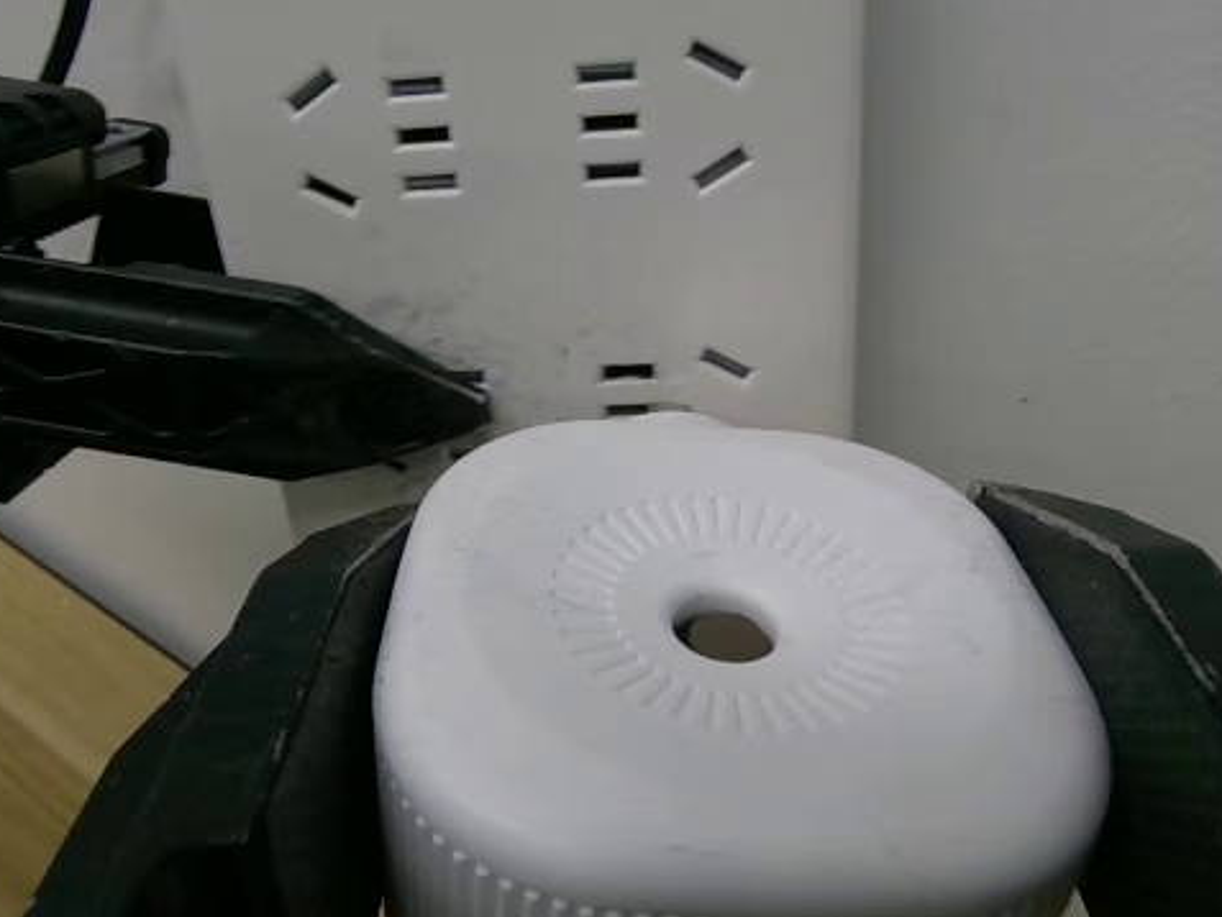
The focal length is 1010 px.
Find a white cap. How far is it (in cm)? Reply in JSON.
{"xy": [826, 836], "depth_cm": 6.2}
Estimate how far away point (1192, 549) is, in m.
0.08
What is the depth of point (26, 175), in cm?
13.7
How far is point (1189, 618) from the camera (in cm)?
6.9
